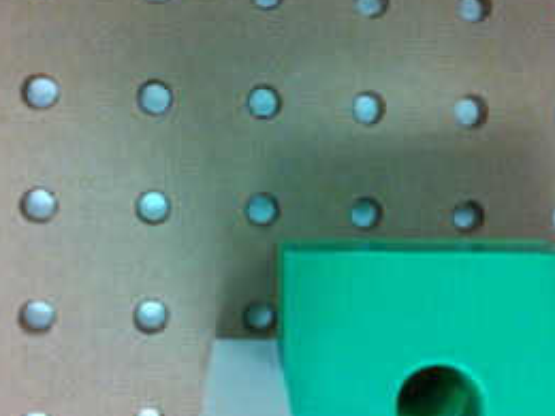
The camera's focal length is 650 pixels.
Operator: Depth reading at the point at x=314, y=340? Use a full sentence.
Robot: From the lens, the point at x=314, y=340 is about 12.6 centimeters away.
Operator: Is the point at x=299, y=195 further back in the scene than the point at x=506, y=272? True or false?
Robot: True
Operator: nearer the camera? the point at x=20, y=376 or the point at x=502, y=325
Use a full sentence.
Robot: Between the point at x=20, y=376 and the point at x=502, y=325, the one that comes first in depth is the point at x=502, y=325.
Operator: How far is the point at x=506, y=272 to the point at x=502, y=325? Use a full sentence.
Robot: The Euclidean distance from the point at x=506, y=272 to the point at x=502, y=325 measures 1.0 centimeters.
